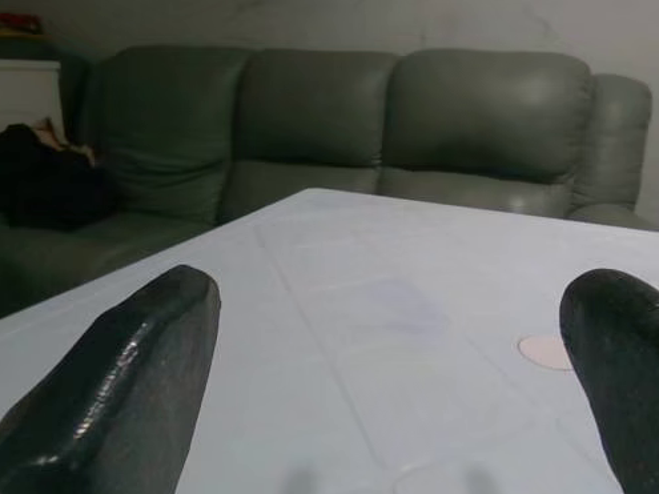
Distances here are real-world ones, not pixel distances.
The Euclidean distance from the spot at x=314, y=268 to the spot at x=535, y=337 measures 21.4cm.
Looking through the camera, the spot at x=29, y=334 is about 37.8cm away.
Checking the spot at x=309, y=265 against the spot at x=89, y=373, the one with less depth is the spot at x=89, y=373.
